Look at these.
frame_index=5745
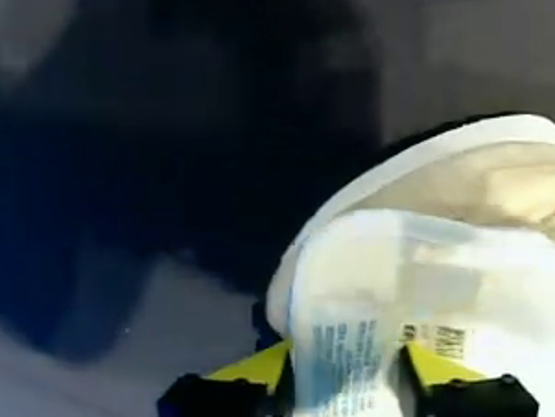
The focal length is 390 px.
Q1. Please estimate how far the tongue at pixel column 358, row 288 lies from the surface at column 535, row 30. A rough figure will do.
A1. 139 millimeters

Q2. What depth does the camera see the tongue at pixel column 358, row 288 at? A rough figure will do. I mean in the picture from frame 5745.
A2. 113 millimeters

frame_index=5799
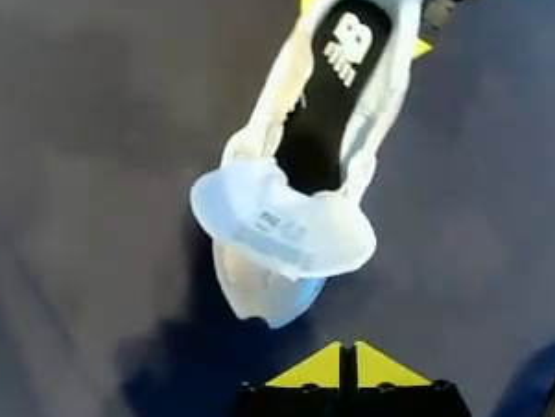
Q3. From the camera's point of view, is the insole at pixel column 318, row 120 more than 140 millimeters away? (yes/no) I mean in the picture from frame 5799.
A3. yes

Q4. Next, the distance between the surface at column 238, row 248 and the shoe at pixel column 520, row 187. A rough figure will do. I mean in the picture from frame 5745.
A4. 121 millimeters

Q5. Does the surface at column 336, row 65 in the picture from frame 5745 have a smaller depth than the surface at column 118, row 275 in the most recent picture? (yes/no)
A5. yes

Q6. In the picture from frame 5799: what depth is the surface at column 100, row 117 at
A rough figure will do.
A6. 324 millimeters

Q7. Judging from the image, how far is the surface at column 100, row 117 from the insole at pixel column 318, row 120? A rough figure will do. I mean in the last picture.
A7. 197 millimeters

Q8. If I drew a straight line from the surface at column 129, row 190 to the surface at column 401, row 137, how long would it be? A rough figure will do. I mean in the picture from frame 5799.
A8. 244 millimeters

